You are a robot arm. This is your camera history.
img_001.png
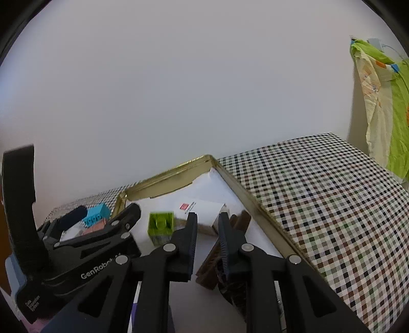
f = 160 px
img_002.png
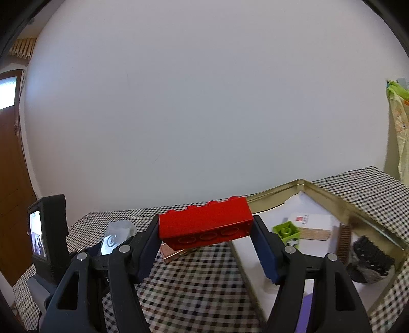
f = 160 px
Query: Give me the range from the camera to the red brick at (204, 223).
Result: 0.105 metres
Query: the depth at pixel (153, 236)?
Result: 0.094 metres
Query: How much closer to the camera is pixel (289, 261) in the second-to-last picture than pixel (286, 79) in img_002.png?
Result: 0.196 metres
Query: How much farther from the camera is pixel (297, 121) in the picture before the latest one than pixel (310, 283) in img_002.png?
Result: 0.229 metres
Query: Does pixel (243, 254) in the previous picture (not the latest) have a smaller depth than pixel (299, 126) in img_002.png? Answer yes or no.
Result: Yes
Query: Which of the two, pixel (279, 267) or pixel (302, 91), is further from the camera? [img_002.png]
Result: Pixel (302, 91)
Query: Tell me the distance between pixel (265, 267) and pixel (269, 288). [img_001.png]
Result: 0.014 metres
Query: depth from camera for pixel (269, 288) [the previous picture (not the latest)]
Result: 0.048 metres
